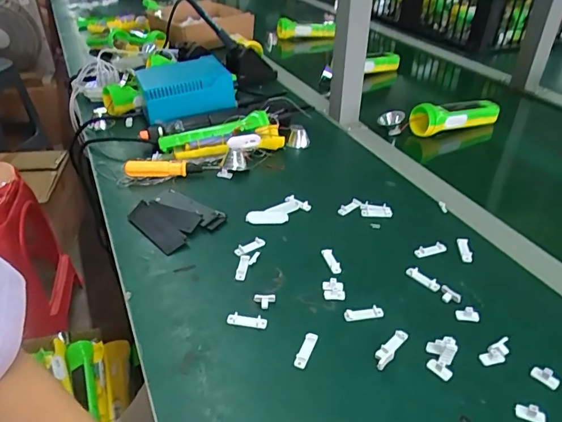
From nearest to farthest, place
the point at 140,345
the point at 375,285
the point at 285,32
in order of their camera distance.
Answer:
the point at 140,345, the point at 375,285, the point at 285,32

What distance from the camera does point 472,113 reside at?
828 millimetres

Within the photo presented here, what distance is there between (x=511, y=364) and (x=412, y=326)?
87 mm

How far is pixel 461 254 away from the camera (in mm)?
509

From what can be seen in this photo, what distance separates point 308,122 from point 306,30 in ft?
2.155

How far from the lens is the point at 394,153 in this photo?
734mm

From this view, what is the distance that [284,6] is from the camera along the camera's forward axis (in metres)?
1.789

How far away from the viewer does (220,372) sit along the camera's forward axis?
0.386 m

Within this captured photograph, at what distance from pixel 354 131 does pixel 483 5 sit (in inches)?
30.68

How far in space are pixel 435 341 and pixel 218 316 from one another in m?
0.199

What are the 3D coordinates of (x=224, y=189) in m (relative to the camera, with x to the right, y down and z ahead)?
(-0.078, -0.029, 0.620)

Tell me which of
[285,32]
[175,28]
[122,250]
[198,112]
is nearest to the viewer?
[122,250]

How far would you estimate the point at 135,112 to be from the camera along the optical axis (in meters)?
0.792

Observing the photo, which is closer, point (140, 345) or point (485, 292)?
point (140, 345)

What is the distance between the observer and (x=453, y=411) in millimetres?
357

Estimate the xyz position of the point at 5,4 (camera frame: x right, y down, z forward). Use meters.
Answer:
(-1.296, -0.973, 2.138)

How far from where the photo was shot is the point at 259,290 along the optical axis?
45.5 cm

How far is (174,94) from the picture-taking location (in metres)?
0.741

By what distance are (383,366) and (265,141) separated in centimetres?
41.0

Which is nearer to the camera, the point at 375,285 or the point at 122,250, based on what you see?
the point at 375,285

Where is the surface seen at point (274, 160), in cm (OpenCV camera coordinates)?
(-1.0, -7.7, 69.2)

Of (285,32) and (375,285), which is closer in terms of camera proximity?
(375,285)
